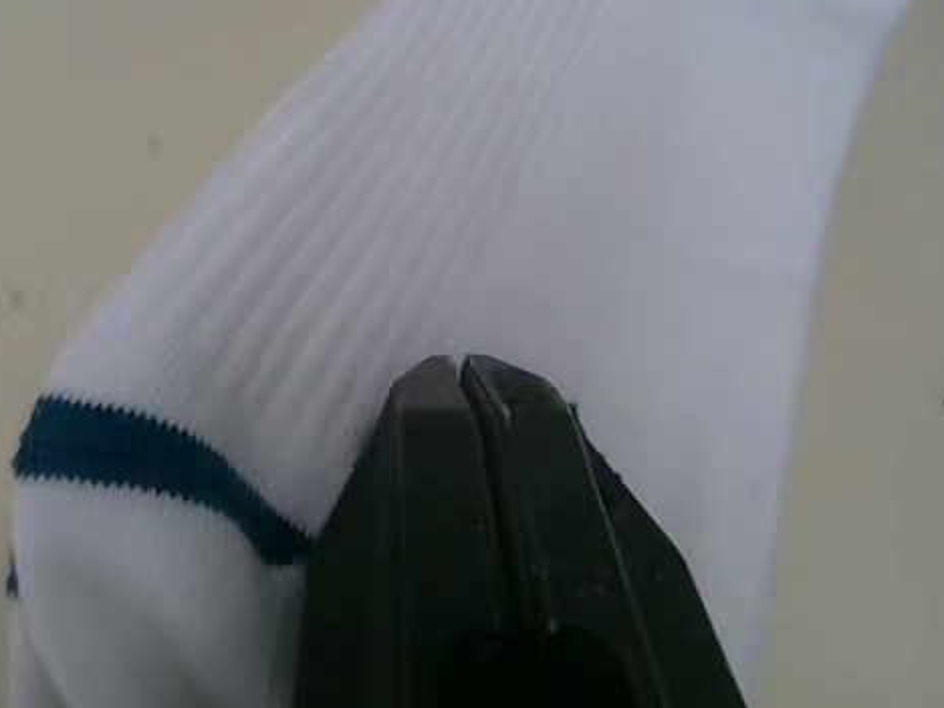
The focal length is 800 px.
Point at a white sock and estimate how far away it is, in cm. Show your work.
Location: (561, 164)
Edge pixels: (171, 224), (796, 394)
Apparent span = √((796 − 171)² + (394 − 224)²) = 648 px
Real span ≈ 8.4 cm
Depth = focal length × real span ÷ apparent span = 800 × 8.4 ÷ 648 = 10.4 cm
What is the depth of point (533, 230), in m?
0.108
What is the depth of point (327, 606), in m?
0.061
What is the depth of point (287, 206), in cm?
10.2
